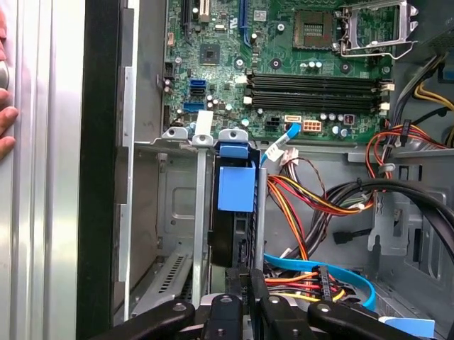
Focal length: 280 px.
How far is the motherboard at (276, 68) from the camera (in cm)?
30.1
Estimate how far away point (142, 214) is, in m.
0.26
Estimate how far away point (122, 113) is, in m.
0.15
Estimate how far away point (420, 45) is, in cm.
27.1
